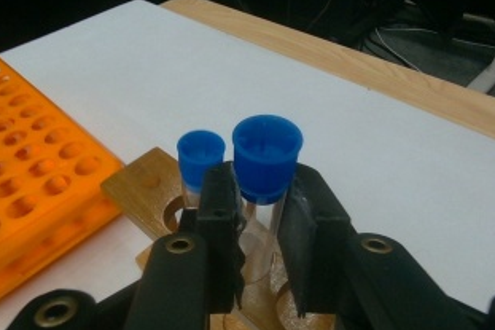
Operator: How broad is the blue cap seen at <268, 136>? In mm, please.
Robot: 12mm
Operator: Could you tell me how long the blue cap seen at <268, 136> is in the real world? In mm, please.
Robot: 18mm
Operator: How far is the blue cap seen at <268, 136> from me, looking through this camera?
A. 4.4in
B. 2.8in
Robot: B
